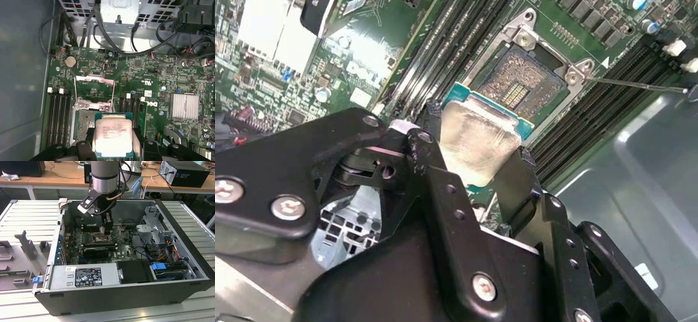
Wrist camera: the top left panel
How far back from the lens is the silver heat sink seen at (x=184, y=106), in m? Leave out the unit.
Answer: 0.226
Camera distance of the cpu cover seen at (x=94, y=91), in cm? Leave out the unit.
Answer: 24.2
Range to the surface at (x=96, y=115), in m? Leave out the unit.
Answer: 0.160
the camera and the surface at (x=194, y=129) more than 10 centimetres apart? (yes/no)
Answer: yes
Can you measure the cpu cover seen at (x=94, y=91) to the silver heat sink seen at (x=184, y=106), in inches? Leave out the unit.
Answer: 6.3
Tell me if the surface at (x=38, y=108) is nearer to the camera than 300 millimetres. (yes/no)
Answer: yes
